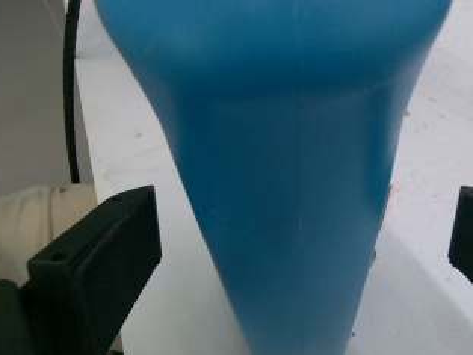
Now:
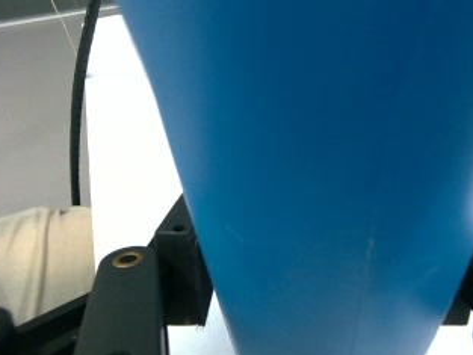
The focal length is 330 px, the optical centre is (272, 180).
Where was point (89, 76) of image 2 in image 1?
[79, 56]
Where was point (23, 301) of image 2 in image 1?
hidden
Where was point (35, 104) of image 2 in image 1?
[22, 79]
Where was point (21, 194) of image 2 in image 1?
[17, 171]
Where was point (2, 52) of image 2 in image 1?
out of view
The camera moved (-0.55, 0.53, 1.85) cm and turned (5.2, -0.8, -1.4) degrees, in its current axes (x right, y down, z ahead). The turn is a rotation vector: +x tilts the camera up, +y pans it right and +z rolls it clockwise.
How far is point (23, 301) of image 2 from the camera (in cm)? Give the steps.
In image 1: hidden, so can't triangulate
Depth by eye: about 31.2 cm
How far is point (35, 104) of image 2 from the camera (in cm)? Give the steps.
In image 1: (22, 79)
Lens distortion: small
Without the rotation = (22, 79) rotated by (-5.2, 0.8, 1.4) degrees = (37, 106)
Shift in x = 37 - 35 = 2 px, too small to triangulate
Depth by eye: about 172.6 cm
